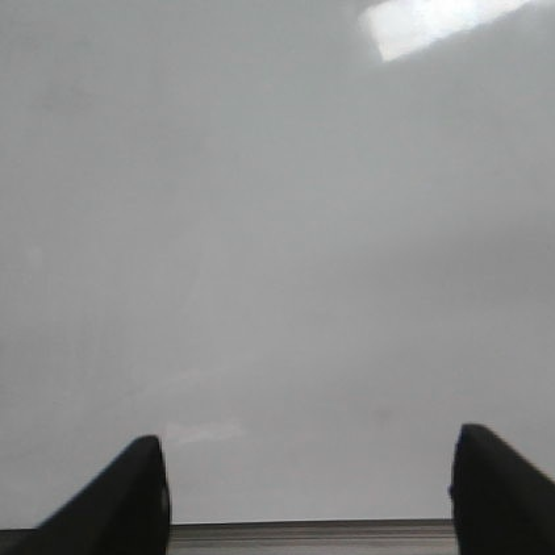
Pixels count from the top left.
How much more forward travel do the fingers need to be level with the whiteboard at pixel column 292, row 240 (cm)?
21.6 centimetres

How far apart sideways are the gripper tips and the whiteboard at pixel column 292, row 240, and in what direction (cm)?
left 0.7 centimetres

